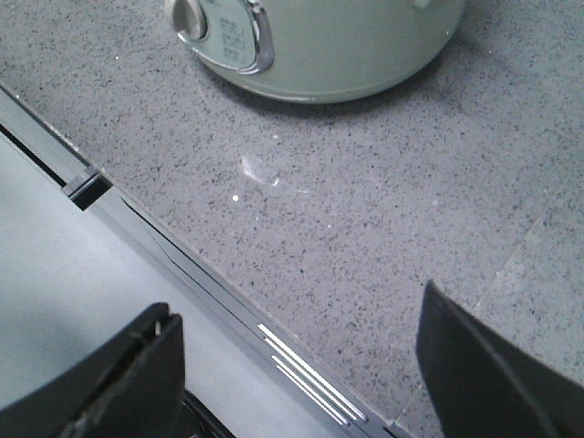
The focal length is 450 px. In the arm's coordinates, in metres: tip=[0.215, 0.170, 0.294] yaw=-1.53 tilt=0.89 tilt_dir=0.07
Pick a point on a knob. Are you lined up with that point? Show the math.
Knob: at (185, 14)
Where the gripper would land, going straight down: (311, 413)
Gap right in the image ≈ -0.073 m
Gap up in the image ≈ 0.232 m
Image right, in the arm's axes = (cos(yaw), sin(yaw)) = (cos(-1.53), sin(-1.53)) = (0.041, -0.999)
Image up, in the arm's axes = (-sin(yaw), cos(yaw)) = (0.999, 0.041)
Move = gap right · image right + gap up · image up = -0.073 · (0.041, -0.999) + 0.232 · (0.999, 0.041) = (0.229, 0.082) m
New position = tip + move = (0.215, 0.170) + (0.229, 0.082) = (0.444, 0.252) m
Length of the move = √(0.229² + 0.082²) = 0.243 m
Lined up (within 0.02 m)? 0.243 ≥ 0.02, so no
